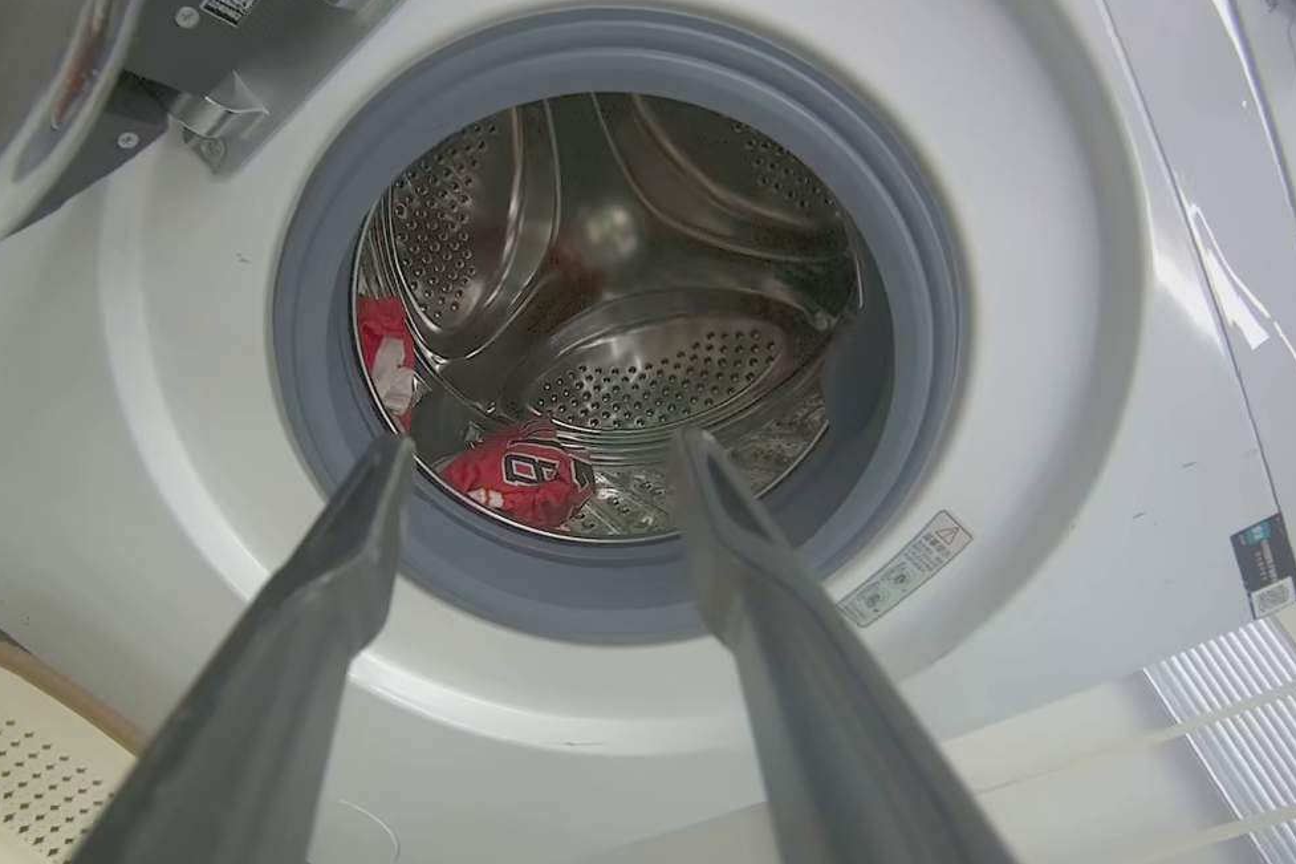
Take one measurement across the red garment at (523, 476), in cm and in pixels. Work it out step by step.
Real span ≈ 9.4 cm
Edges: (486, 439), (567, 521)
Span in the image = sqrt((567 - 486)^2 + (521 - 439)^2) = 115 px
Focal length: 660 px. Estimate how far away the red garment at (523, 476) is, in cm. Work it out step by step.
Depth = focal length * real span / span in the image = 660 * 9.4 / 115 = 53.9 cm
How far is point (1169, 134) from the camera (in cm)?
24.5
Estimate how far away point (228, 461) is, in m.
0.39
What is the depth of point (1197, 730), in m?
1.89
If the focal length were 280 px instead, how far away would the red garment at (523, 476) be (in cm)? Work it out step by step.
Depth = focal length * real span / span in the image = 280 * 9.4 / 115 = 22.9 cm
